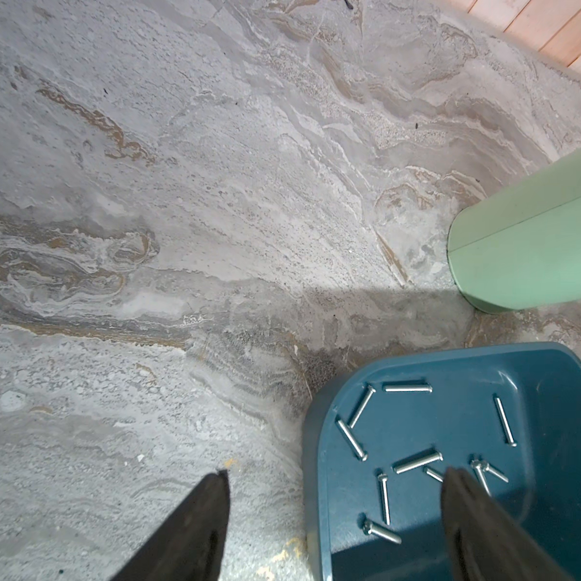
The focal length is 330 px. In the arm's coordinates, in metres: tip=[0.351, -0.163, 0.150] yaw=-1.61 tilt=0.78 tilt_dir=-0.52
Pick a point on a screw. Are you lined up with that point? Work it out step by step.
Screw: at (371, 527)
Where the gripper would land if lowered vertically: (252, 419)
Error right in the image ≈ 0.084 m
Error up in the image ≈ -0.072 m
Image right, in the arm's axes = (cos(yaw), sin(yaw)) = (cos(-1.61), sin(-1.61)) = (-0.039, -0.999)
Image up, in the arm's axes = (-sin(yaw), cos(yaw)) = (0.999, -0.039)
Move = error right × image right + error up × image up = 0.084 × (-0.039, -0.999) + (-0.072) × (0.999, -0.039) = (-0.075, -0.081) m
New position = tip + move = (0.351, -0.163) + (-0.075, -0.081) = (0.276, -0.244) m
Length of the move = √((-0.075)² + (-0.081)²) = 0.110 m
Lined up (within 0.02 m)? 0.110 ≥ 0.02, so no
